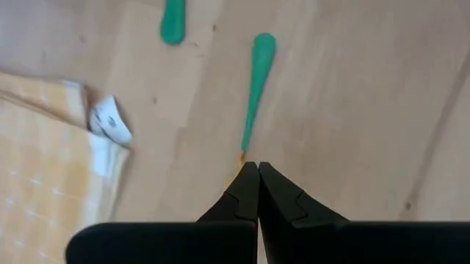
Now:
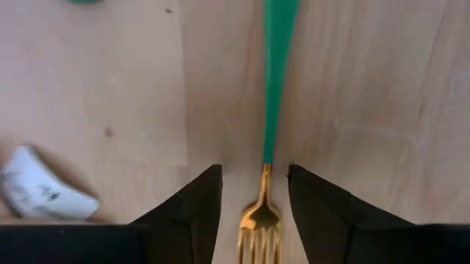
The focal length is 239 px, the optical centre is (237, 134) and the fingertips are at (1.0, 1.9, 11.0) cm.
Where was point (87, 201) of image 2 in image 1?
[126, 133]
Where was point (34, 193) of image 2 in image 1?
[104, 120]
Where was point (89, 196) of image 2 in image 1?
[128, 131]
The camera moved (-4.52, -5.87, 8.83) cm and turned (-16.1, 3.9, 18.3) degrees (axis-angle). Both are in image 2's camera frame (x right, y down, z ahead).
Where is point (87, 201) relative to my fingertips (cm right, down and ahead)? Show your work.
Match in image 1: (126, 133)
Lens distortion: small
Corrected for the turn = (126, 133) rotated by (16.1, -3.9, -18.3) degrees = (98, 104)
Disparity in y = 104 - 201 = -97 px
Pixels from centre = 104 - 134 = -30 px
Depth = (focal length * move down - pixels from centre * move ahead) / disparity = (239 * (-5.87) - (-30) * 8.83) / (-97) = (-1402.93 - (-264.9)) / (-97) = -1138.03 / (-97) = 11.7 cm
Right of the camera = (x - centre x) * depth / focal length = (87 - 237) * 11.7 / 239 = -7.3 cm
Down from the camera = (y - centre y) * depth / focal length = (201 - 134) * 11.7 / 239 = 3.3 cm
Offset = (right, down, depth) - fingertips = (-7.3, 3.3, 11.7) - (1.0, 1.9, 11.0) = (-8.3, 1.4, 0.7) cm
Between the fingers? no
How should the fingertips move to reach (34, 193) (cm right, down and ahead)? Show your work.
Match in image 1: (104, 120)
Lens distortion: small
Corrected for the turn = (104, 120) rotated by (16.1, -3.9, -18.3) degrees = (69, 99)
Disparity in y = 99 - 193 = -94 px
Pixels from centre = 99 - 134 = -35 px
Depth = (focal length * move down - pixels from centre * move ahead) / disparity = (239 * (-5.87) - (-35) * 8.83) / (-94) = (-1402.93 - (-309.05)) / (-94) = -1093.88 / (-94) = 11.6 cm
Right of the camera ≈ -10.0 cm
Down from the camera ≈ 2.9 cm
Offset = (right, down, depth) - fingertips = (-10.0, 2.9, 11.6) - (1.0, 1.9, 11.0) = (-11.0, 1.0, 0.6) cm
Between the fingers? no
